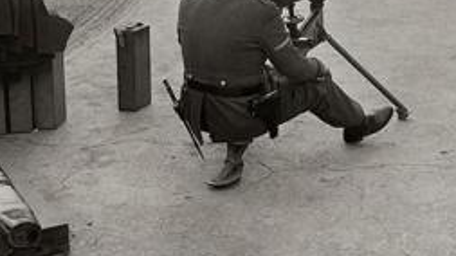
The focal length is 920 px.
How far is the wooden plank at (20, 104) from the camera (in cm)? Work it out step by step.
Endpoints: (23, 76), (25, 133)
True span ≈ 33.7 cm
Apparent span = √((25 − 23)² + (133 − 76)²) = 57 px
Distance from the camera = focal length × true span / apparent span = 920 × 33.7 / 57 = 543.9 cm
